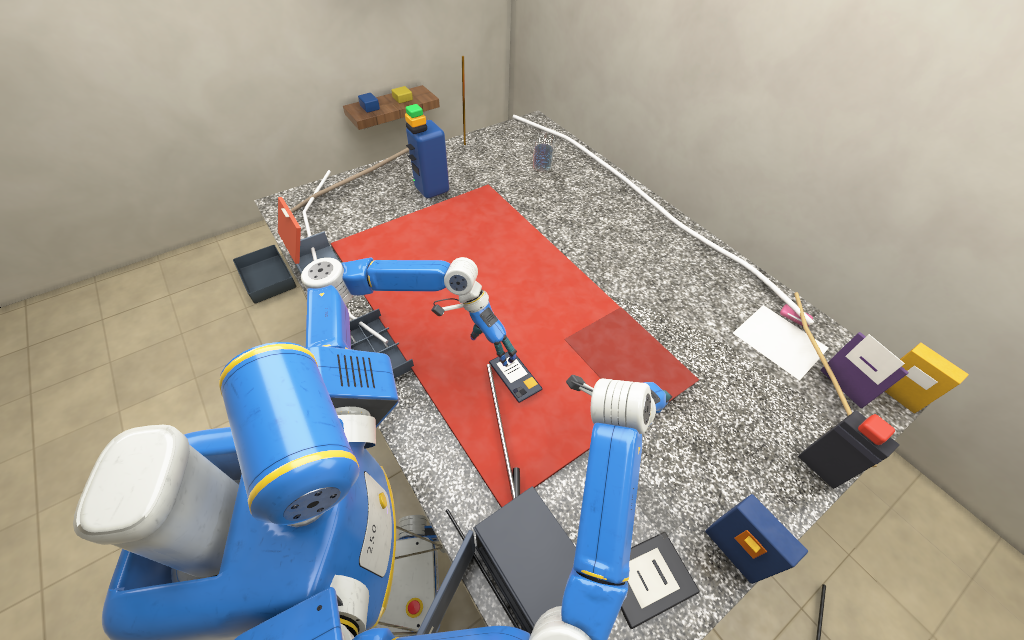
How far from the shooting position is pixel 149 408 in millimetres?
1968

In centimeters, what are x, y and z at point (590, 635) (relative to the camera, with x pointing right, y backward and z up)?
(9.3, -54.1, -37.2)

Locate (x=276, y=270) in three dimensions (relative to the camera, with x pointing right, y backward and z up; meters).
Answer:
(-1.283, -2.497, 0.270)

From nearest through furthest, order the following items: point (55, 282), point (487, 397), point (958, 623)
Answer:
point (487, 397), point (958, 623), point (55, 282)

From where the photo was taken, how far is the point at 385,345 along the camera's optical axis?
4.354 feet

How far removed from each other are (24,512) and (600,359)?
7.124 feet

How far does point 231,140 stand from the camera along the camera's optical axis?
2378 millimetres

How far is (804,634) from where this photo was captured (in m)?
1.535

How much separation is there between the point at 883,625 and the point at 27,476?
10.416 feet

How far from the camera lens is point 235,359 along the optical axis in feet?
1.815

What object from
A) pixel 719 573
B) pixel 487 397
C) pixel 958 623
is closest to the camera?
pixel 719 573

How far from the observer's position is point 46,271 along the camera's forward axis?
228.9cm

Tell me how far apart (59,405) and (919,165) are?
11.141ft

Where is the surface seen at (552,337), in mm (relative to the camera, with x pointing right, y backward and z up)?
(120, -1362, -52)

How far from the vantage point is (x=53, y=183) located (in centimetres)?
207.8

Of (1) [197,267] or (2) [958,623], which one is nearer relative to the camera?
(2) [958,623]

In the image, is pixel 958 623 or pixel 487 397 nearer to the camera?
pixel 487 397

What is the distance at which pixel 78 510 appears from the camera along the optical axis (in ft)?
1.760

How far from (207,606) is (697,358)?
1.233 metres

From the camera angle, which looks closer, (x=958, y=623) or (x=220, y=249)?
(x=958, y=623)

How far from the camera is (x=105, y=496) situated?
1.790 ft

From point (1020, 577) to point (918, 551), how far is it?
1.124 feet

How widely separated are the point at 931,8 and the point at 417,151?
1.583 metres
